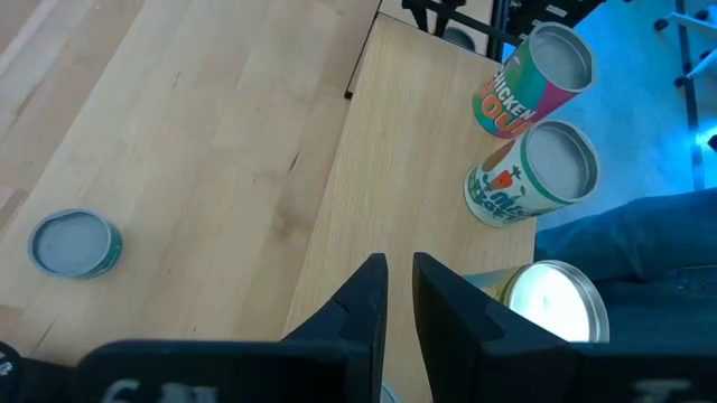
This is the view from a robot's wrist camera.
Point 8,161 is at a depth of 36.5 cm.
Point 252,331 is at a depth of 38.0 cm.
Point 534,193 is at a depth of 25.6 cm.
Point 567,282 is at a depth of 21.3 cm.
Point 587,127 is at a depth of 178.7 cm.
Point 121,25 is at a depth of 43.7 cm.
